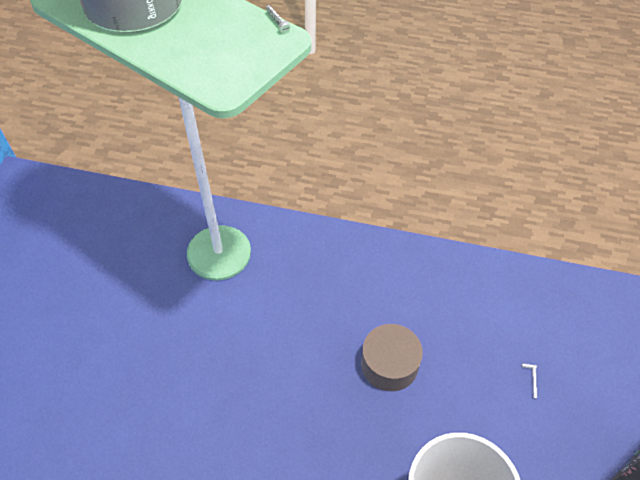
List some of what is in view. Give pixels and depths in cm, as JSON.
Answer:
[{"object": "cap", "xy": [391, 357], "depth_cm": 57.9}]

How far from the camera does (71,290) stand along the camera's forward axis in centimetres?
65.1

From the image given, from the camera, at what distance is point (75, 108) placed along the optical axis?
1750 mm

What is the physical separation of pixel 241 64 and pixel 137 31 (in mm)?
75

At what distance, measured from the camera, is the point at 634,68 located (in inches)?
72.54

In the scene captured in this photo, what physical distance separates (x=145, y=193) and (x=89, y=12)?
0.315 m

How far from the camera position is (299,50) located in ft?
1.386

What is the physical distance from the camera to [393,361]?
0.577 meters

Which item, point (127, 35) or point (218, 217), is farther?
point (218, 217)

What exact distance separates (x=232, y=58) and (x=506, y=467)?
339 mm

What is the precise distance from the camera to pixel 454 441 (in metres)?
0.487

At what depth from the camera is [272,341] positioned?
620mm

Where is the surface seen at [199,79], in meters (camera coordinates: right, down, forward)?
(-0.074, -0.098, 0.407)

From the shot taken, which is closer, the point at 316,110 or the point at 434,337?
the point at 434,337

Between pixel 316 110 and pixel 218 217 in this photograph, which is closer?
pixel 218 217

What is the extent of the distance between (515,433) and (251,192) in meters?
1.106

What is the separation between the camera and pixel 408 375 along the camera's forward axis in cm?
57.0

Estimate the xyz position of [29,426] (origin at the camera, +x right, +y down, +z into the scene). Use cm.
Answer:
(-25.1, 16.1, 57.3)
